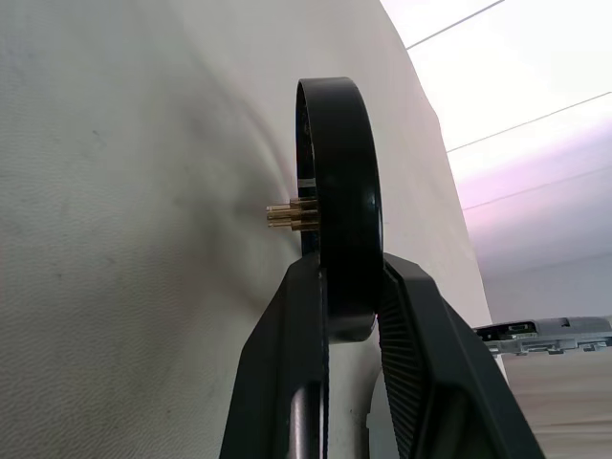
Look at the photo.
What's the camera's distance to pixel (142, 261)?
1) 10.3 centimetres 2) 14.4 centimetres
1)

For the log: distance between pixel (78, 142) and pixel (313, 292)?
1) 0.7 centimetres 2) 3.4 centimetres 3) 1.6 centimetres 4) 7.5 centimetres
4)

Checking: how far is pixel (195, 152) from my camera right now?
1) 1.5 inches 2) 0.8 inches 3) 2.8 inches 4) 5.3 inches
4)

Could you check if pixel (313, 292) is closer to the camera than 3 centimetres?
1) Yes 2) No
2)

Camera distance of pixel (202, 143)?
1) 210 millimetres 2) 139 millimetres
2)

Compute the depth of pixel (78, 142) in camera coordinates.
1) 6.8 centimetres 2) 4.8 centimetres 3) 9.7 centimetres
3)

